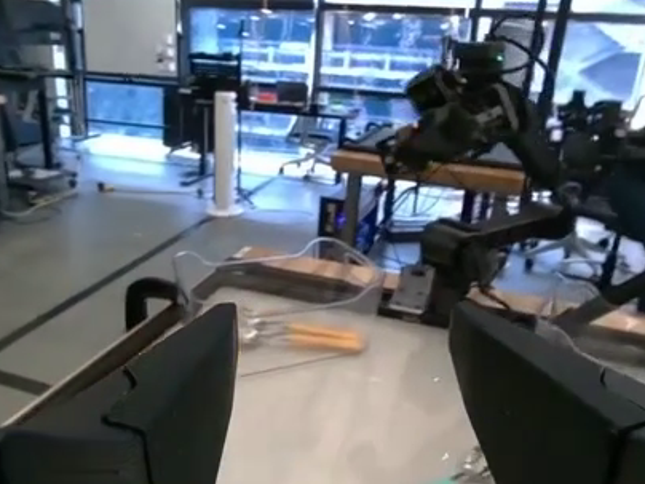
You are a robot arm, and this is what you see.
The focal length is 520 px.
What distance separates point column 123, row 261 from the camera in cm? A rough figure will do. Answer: approx. 291 cm
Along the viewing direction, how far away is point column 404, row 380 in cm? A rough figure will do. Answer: approx. 63 cm
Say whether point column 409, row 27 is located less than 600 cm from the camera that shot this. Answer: yep
